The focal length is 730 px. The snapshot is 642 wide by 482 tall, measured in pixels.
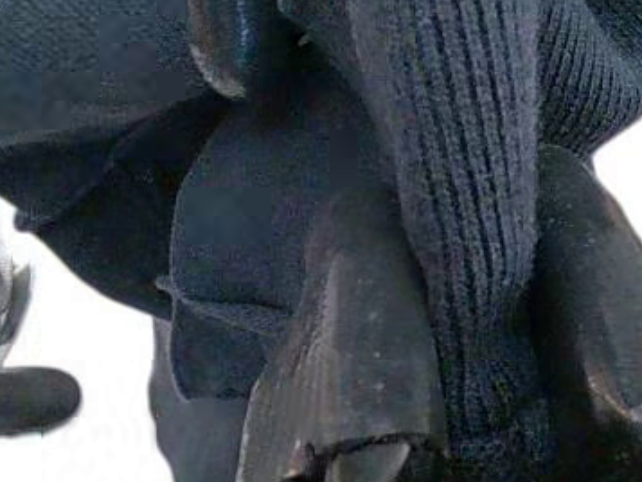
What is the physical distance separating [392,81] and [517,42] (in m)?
0.011

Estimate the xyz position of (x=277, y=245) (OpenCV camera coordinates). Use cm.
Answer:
(-0.7, 0.1, 12.1)

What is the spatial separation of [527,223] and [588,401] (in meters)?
0.017

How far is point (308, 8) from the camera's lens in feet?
0.261

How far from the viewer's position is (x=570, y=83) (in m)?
0.083

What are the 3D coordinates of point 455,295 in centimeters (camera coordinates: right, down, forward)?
(1.2, 0.5, 6.5)

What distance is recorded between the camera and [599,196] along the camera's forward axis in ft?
0.237

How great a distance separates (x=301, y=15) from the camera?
0.081 meters

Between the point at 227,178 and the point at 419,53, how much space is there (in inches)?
2.80

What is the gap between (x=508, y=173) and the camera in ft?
0.203

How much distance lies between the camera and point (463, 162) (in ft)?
0.202

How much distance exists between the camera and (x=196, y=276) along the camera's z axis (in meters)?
0.138

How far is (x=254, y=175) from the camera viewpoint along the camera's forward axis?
122 millimetres

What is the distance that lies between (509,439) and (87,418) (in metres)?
0.734

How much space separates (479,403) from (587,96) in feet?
0.137

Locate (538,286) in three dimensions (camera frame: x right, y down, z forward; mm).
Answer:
(20, 4, 65)

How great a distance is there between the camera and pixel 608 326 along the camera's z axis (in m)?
0.058
